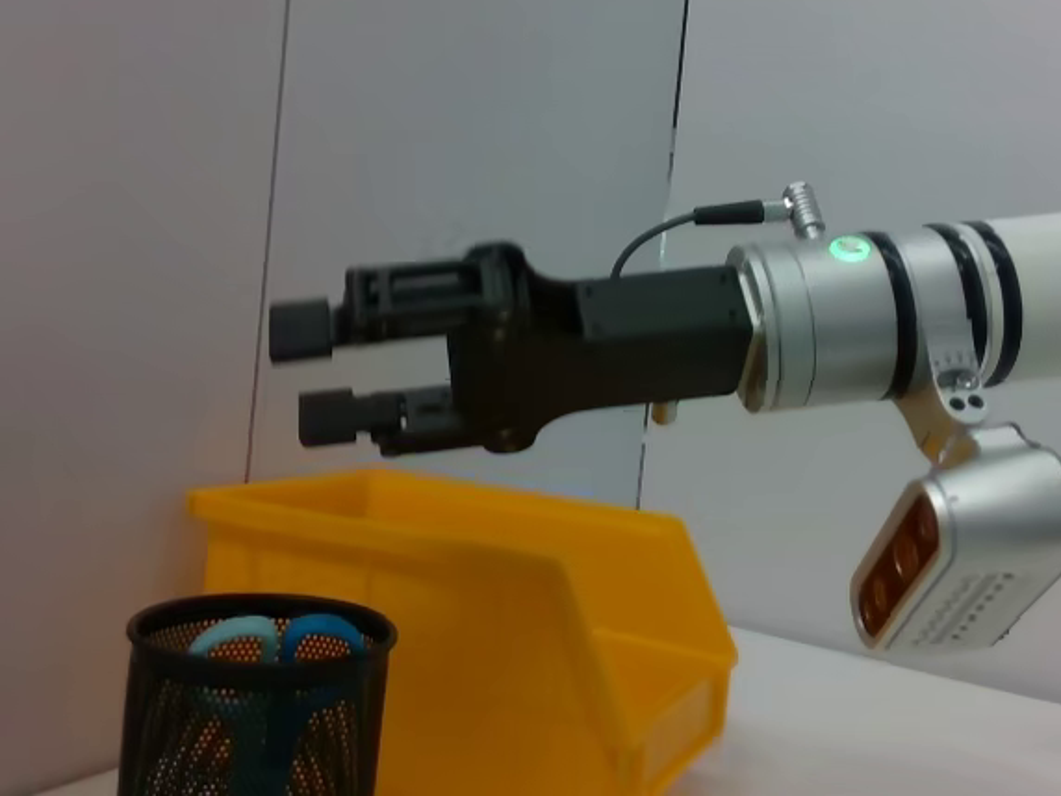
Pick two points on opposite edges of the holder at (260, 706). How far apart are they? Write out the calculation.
True span: about 7.5 cm
Edge pixels: (127, 694), (384, 694)
Span in the image = 384 - 127 = 257 px
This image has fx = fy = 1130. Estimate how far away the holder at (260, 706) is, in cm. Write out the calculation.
Depth = focal length * true span / span in the image = 1130 * 7.5 / 257 = 33.0 cm
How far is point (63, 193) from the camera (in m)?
0.451
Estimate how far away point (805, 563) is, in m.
0.834
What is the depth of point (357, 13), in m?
0.580
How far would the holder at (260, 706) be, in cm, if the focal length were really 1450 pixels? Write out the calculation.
Depth = focal length * true span / span in the image = 1450 * 7.5 / 257 = 42.3 cm
